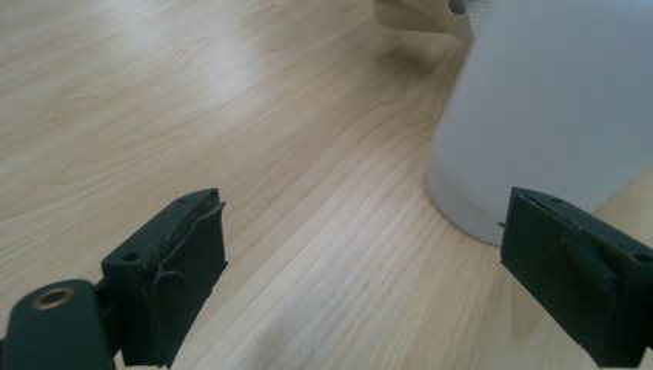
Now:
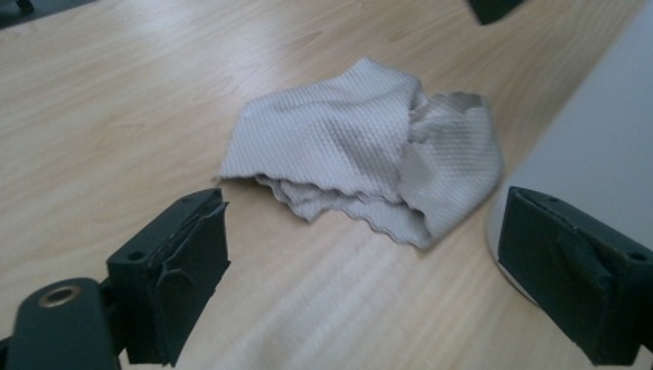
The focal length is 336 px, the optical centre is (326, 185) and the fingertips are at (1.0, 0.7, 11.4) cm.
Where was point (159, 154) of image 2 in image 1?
[115, 122]
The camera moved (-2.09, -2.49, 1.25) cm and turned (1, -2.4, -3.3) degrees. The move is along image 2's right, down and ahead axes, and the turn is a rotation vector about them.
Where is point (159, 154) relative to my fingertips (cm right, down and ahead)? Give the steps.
In image 1: (115, 122)
Lens distortion: small
Corrected for the turn = (115, 122) rotated by (-1, 2.4, 3.3) degrees = (138, 118)
Disparity in y = 118 - 154 = -36 px
Pixels from centre = 118 - 185 = -67 px
Depth = (focal length * move down - pixels from centre * move ahead) / disparity = (336 * (-2.49) - (-67) * 1.25) / (-36) = (-836.64 - (-83.75)) / (-36) = -752.89 / (-36) = 20.9 cm
Right of the camera = (x - centre x) * depth / focal length = (159 - 326) * 20.9 / 336 = -10.4 cm
Down from the camera = (y - centre y) * depth / focal length = (154 - 185) * 20.9 / 336 = -1.9 cm
From the fingertips = (right, down, depth) - fingertips = (-10.4, -1.9, 20.9) - (1.0, 0.7, 11.4) = (-11.4, -2.6, 9.5) cm
Is that point where the fingertips would close? no
